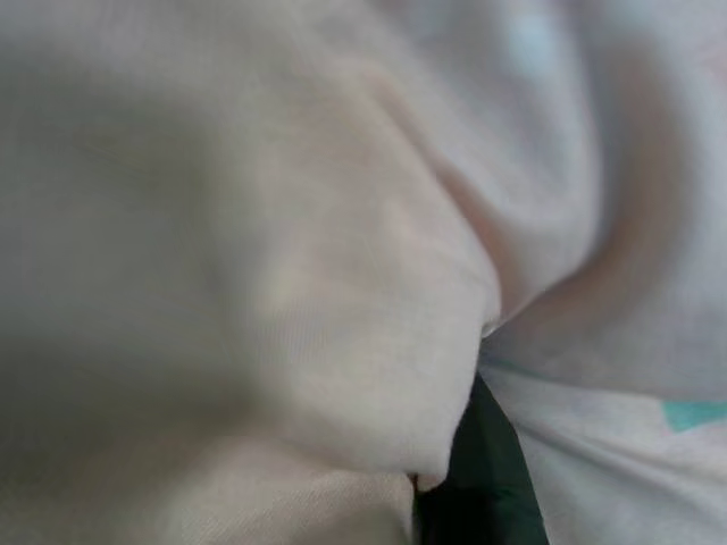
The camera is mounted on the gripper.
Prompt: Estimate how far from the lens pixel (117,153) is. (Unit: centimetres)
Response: 7.2 centimetres

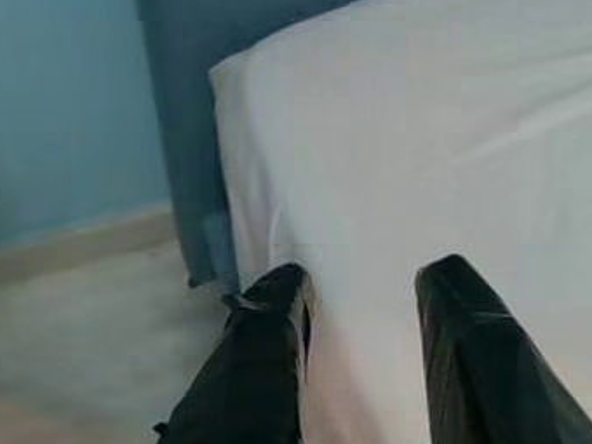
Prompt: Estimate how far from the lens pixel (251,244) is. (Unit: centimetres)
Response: 48.9 centimetres

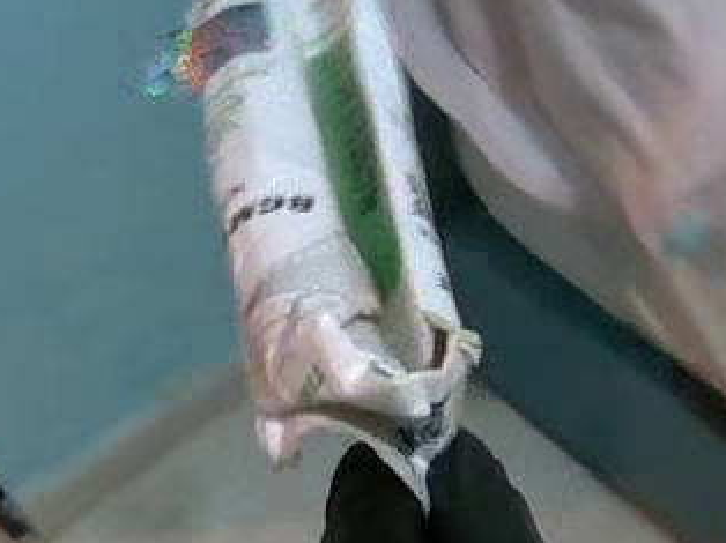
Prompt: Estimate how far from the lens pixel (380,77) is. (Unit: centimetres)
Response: 14.2 centimetres

